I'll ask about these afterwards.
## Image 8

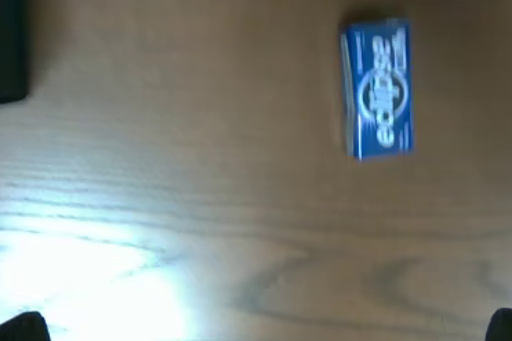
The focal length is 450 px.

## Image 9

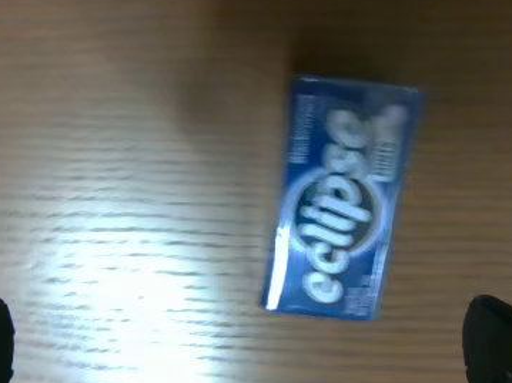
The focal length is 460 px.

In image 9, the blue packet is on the right.
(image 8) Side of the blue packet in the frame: right.
